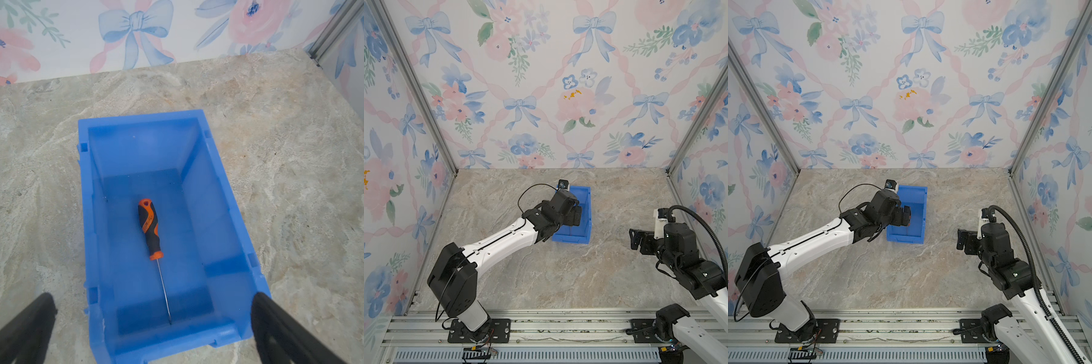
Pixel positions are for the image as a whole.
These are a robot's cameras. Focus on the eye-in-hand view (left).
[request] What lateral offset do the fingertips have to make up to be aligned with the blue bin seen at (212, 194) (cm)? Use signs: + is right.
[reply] 7.1
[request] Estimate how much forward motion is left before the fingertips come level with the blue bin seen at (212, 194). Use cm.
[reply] 14.4
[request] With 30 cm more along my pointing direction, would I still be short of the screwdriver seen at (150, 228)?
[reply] no
